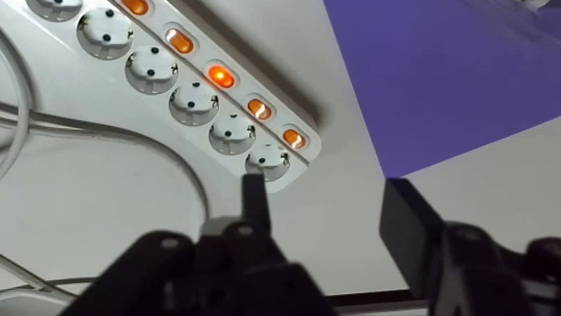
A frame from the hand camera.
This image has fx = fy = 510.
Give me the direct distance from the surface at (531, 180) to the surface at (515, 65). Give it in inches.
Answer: 5.7 in
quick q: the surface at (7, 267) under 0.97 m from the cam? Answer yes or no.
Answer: Yes
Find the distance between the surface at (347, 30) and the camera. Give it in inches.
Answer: 16.4 in
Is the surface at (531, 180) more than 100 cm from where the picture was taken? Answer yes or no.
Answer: No
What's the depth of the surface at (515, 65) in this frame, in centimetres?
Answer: 45.9 cm
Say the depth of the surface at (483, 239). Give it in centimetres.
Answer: 13.1 cm
